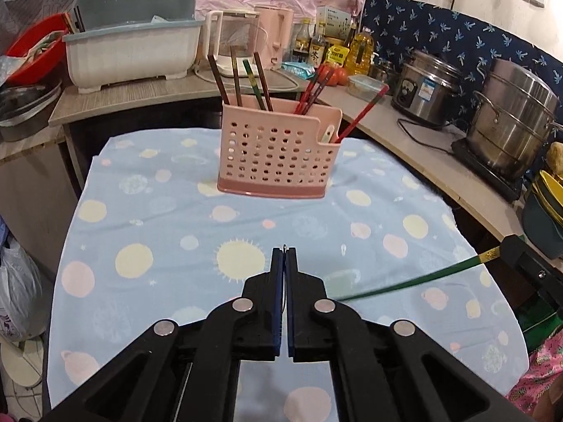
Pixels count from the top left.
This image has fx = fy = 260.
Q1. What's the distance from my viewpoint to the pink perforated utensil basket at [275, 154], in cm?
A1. About 37.5 centimetres from the camera.

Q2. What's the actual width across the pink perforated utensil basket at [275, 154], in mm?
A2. Around 179 millimetres, I'd say.

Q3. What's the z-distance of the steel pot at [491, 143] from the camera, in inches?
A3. Estimated at 21.6 inches.

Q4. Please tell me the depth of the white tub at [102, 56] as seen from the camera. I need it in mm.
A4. It's 460 millimetres away.

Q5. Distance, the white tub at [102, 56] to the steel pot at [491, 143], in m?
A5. Approximately 1.082 metres.

